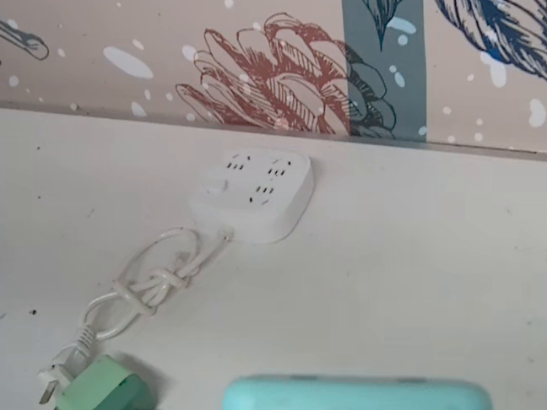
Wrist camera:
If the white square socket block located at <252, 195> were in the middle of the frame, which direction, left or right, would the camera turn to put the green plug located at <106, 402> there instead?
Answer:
left
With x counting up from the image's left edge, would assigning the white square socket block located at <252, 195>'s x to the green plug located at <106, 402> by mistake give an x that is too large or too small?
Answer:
too large
